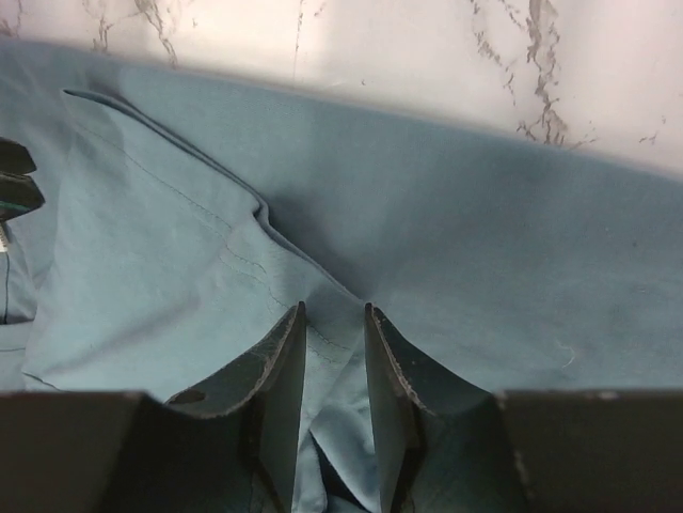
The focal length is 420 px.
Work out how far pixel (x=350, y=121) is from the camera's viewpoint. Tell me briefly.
The distance from the camera to pixel (x=350, y=121) is 148 millimeters.

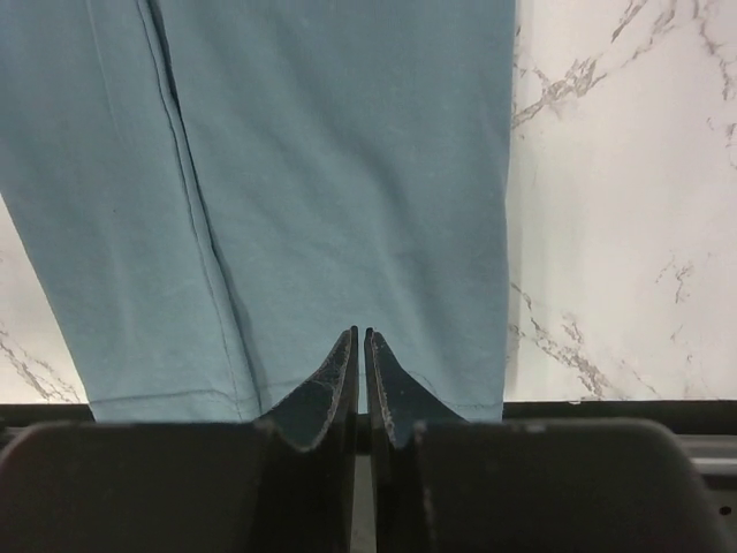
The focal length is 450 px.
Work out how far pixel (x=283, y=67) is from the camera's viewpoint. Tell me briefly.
The distance from the camera to pixel (x=283, y=67) is 194 millimeters.

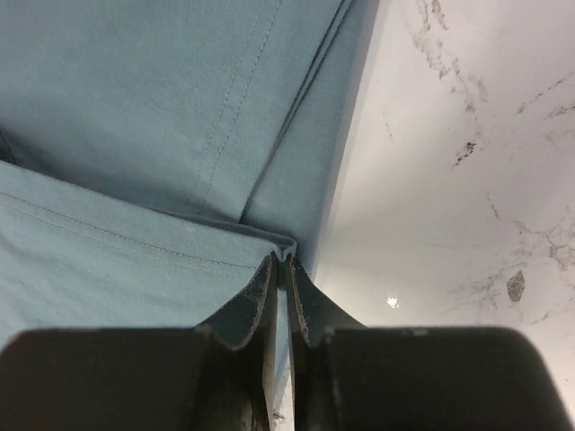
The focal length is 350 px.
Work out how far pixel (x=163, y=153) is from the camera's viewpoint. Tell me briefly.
The distance from the camera to pixel (x=163, y=153) is 154 millimeters.

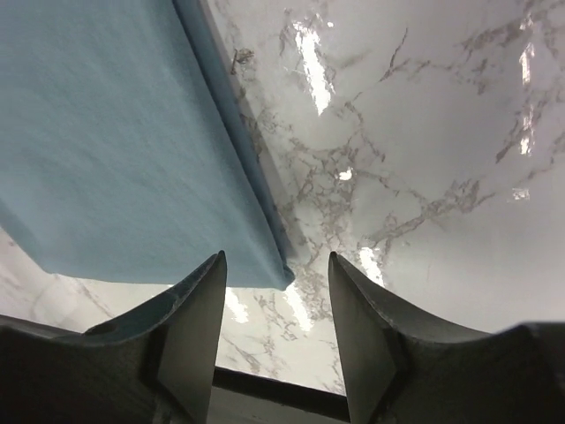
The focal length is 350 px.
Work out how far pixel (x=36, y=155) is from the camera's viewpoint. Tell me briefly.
The distance from the camera to pixel (x=36, y=155) is 199 millimeters.

